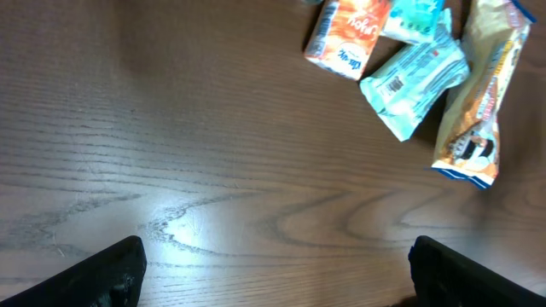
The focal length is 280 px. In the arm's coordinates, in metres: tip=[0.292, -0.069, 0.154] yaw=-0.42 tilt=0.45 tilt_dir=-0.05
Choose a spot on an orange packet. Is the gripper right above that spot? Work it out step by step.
Orange packet: at (353, 18)
Where the gripper would land: (195, 141)
Gap right in the image ≈ 0.128 m
Gap up in the image ≈ 0.102 m
Image right, in the arm's axes = (cos(yaw), sin(yaw)) = (cos(-0.42), sin(-0.42)) = (0.913, -0.408)
Image up, in the arm's axes = (-sin(yaw), cos(yaw)) = (0.408, 0.913)
Move = gap right · image right + gap up · image up = 0.128 · (0.913, -0.408) + 0.102 · (0.408, 0.913) = (0.158, 0.041) m
Target = tip + move = (0.292, -0.069) + (0.158, 0.041) = (0.450, -0.028) m
Length of the move = √(0.158² + 0.041²) = 0.163 m
Lined up (within 0.02 m)? 0.163 ≥ 0.02, so no
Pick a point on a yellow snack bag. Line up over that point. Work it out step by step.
Yellow snack bag: at (497, 26)
Where the gripper would land: (195, 141)
Gap right in the image ≈ 0.302 m
Gap up in the image ≈ 0.106 m
Image right, in the arm's axes = (cos(yaw), sin(yaw)) = (cos(-0.42), sin(-0.42)) = (0.913, -0.408)
Image up, in the arm's axes = (-sin(yaw), cos(yaw)) = (0.408, 0.913)
Move = gap right · image right + gap up · image up = 0.302 · (0.913, -0.408) + 0.106 · (0.408, 0.913) = (0.319, -0.026) m
Target = tip + move = (0.292, -0.069) + (0.319, -0.026) = (0.611, -0.095) m
Length of the move = √(0.319² + (-0.026)²) = 0.320 m
Lined up before moving (within 0.02 m)? 0.320 ≥ 0.02, so no
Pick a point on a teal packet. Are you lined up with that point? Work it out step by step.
Teal packet: at (425, 69)
Where the gripper would land: (195, 141)
Gap right in the image ≈ 0.222 m
Gap up in the image ≈ 0.063 m
Image right, in the arm's axes = (cos(yaw), sin(yaw)) = (cos(-0.42), sin(-0.42)) = (0.913, -0.408)
Image up, in the arm's axes = (-sin(yaw), cos(yaw)) = (0.408, 0.913)
Move = gap right · image right + gap up · image up = 0.222 · (0.913, -0.408) + 0.063 · (0.408, 0.913) = (0.228, -0.033) m
Target = tip + move = (0.292, -0.069) + (0.228, -0.033) = (0.520, -0.102) m
Length of the move = √(0.228² + (-0.033)²) = 0.230 m
Lined up (within 0.02 m)? 0.230 ≥ 0.02, so no
